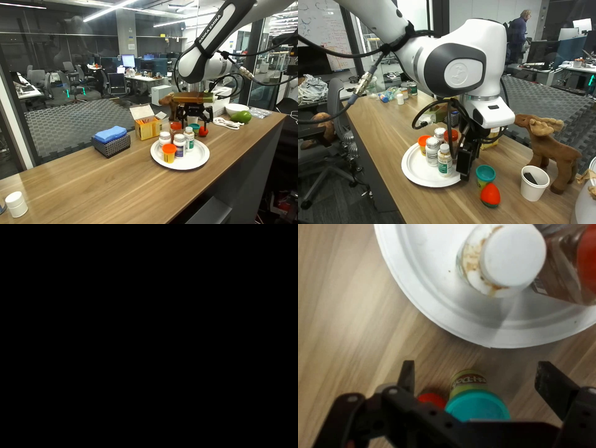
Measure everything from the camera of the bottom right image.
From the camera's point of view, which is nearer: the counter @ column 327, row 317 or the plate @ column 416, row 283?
the plate
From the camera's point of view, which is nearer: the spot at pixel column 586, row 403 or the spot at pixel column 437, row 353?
the spot at pixel column 586, row 403
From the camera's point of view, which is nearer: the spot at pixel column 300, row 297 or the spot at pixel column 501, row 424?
the spot at pixel column 501, row 424
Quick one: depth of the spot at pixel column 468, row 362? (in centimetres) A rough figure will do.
22cm
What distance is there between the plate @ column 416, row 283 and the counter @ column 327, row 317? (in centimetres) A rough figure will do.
10cm
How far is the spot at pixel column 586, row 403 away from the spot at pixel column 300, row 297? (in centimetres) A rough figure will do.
23cm
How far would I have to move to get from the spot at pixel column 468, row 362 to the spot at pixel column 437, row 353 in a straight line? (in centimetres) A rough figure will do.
3cm
